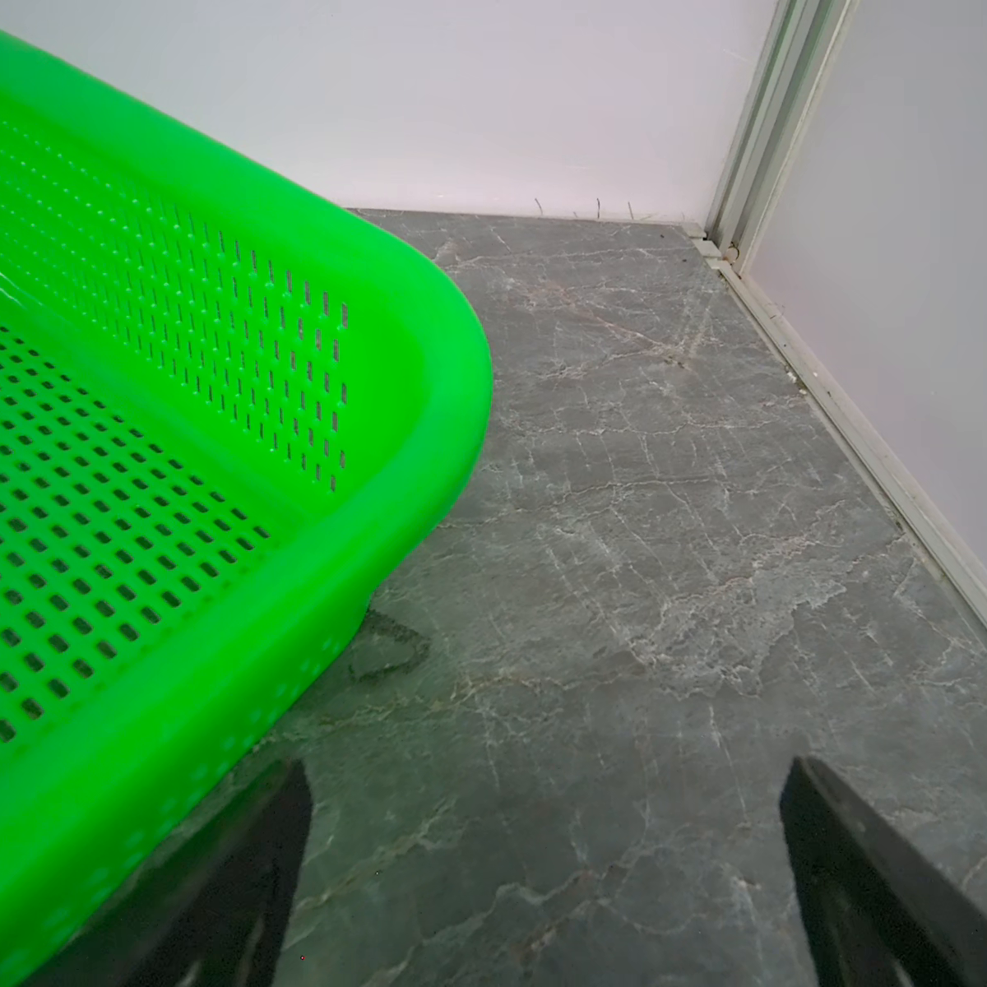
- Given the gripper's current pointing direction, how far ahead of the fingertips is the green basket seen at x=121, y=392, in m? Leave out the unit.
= 0.155
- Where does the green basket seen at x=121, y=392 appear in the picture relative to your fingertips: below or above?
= above
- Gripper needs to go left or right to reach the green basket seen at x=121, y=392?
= left
